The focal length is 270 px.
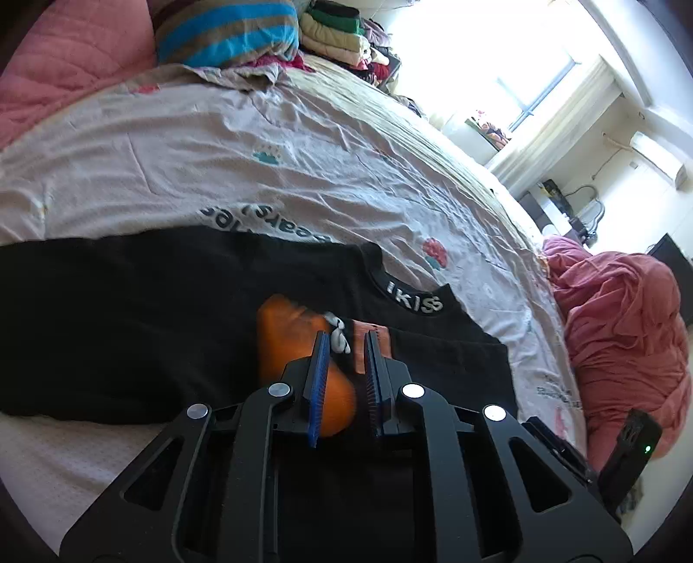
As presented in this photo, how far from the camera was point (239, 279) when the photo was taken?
0.632 ft

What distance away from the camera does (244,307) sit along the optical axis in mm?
182

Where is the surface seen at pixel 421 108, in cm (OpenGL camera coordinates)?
(74.9, 166.3, -218.7)

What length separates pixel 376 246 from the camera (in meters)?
0.289

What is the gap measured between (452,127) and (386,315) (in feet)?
9.024

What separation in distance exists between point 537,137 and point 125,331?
325.1 centimetres

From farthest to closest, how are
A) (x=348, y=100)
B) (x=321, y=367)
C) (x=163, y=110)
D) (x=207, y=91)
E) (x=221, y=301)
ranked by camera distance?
(x=348, y=100)
(x=207, y=91)
(x=163, y=110)
(x=221, y=301)
(x=321, y=367)

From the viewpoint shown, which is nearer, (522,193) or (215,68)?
(215,68)

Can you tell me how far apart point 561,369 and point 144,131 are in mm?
902

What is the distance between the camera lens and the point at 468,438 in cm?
6.4

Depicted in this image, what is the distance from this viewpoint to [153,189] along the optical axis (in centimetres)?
20.1

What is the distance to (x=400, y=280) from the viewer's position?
1.066 ft

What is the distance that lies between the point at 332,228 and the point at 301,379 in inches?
9.22

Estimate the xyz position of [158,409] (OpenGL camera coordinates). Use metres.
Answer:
(-0.102, -0.073, -0.106)

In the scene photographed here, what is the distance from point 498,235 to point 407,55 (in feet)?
7.660

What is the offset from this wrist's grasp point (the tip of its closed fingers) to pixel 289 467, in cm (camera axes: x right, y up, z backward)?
(-3.5, -8.2, 0.0)

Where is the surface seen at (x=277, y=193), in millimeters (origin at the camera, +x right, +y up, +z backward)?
(-74, 90, -273)

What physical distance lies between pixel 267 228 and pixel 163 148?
171 millimetres

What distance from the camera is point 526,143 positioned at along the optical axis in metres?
2.084

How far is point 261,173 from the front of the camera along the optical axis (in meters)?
0.289

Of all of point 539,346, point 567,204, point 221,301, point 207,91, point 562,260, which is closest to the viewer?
point 221,301

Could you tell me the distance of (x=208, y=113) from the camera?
0.944ft

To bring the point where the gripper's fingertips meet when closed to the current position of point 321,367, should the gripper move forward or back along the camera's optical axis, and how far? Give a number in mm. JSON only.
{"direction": "back", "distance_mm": 35}

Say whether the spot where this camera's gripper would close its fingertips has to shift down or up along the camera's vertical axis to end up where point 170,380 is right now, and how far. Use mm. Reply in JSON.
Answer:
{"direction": "down", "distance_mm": 20}

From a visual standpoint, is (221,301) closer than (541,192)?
Yes

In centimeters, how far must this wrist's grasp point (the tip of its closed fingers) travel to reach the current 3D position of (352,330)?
8.8
